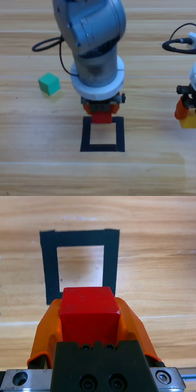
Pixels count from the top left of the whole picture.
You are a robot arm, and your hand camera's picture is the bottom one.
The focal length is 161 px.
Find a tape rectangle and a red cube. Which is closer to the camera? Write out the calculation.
Tape rectangle: pixel (78, 263), depth ≈ 22.0 cm
Red cube: pixel (89, 314), depth ≈ 10.9 cm
Depths: 10.9 < 22.0
Closer: red cube
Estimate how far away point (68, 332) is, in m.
0.12
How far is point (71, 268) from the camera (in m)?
0.22
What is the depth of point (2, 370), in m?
0.28
